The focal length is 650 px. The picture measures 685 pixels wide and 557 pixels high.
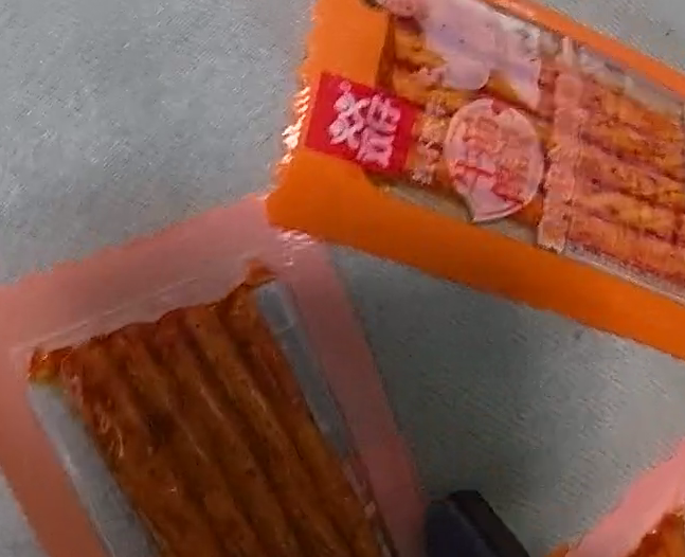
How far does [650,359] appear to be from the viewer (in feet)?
0.40

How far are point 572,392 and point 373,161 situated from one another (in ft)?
0.18

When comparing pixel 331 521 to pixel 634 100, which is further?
pixel 634 100

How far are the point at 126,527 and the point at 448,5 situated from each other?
0.11m

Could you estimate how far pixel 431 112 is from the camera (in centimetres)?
11.1

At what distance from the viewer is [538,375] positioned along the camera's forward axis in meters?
0.11

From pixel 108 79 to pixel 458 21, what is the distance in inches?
2.53

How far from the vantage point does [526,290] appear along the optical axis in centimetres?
11.3

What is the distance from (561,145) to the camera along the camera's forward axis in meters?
0.12

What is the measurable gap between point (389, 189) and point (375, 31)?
0.03 meters

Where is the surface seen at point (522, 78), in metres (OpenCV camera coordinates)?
(0.035, -0.037, 0.117)

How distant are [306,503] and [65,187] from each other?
0.204ft

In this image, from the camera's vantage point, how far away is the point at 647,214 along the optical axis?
124 millimetres

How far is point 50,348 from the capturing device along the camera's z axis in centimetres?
9.0

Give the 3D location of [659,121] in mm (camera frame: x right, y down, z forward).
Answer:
(70, -33, 128)

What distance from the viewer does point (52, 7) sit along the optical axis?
3.73 inches

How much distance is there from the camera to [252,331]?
0.326 ft

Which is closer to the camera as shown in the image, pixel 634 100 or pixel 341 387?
pixel 341 387

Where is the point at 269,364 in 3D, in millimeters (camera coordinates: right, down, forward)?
(-11, 13, 100)

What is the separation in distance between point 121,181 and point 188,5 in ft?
0.11
